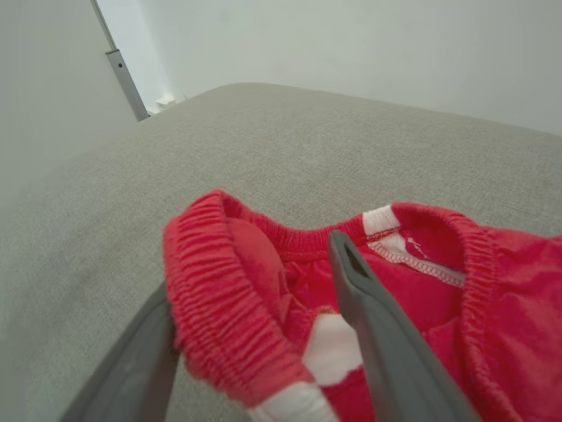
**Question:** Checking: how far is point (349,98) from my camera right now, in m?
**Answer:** 0.415 meters.

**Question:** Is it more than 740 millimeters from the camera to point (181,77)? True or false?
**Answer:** True.

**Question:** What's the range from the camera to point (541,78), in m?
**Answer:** 0.383 meters.

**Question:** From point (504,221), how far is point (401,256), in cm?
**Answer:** 7.7 centimeters.

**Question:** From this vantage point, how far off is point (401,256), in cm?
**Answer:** 17.0 centimeters.

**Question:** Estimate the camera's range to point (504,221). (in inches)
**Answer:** 7.2 inches.

